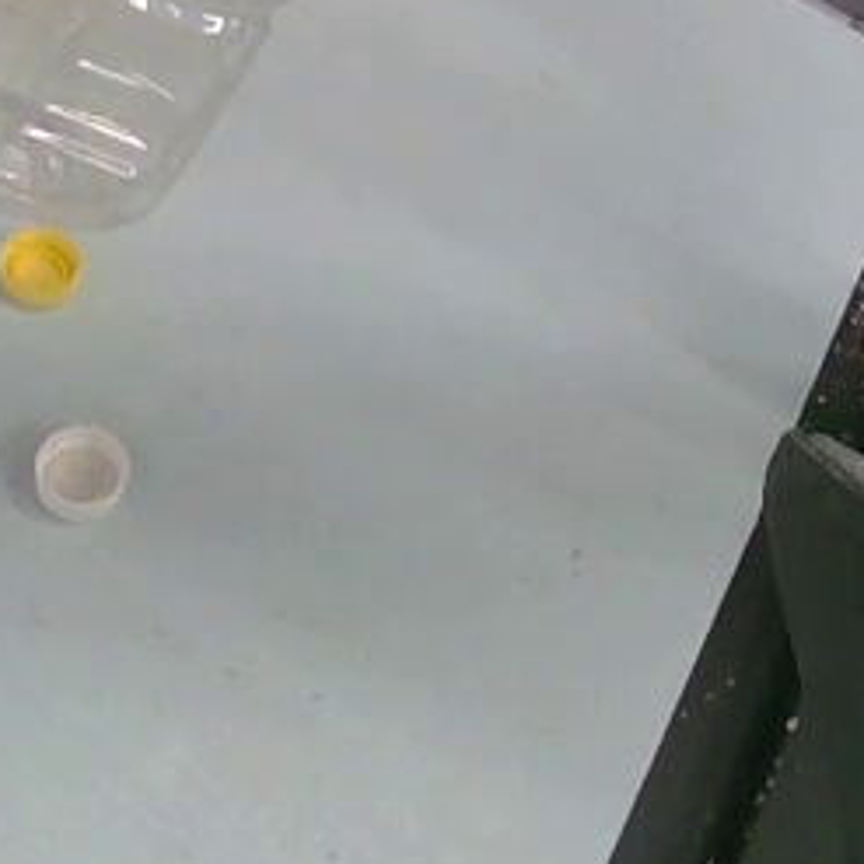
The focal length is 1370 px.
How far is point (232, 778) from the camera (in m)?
0.428
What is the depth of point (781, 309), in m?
0.608
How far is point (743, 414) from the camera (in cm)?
56.7
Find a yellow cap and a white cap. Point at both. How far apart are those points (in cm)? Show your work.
Yellow cap: pixel (40, 264), depth ≈ 51.8 cm
White cap: pixel (78, 463), depth ≈ 47.5 cm
Difference across the image ≈ 7.5 cm
Depth difference = 51.8 − 47.5 = 4.3 cm
Straight-line distance = √(difference across the image² + depth difference²) = √(7.5² + 4.3²) = 8.6 cm
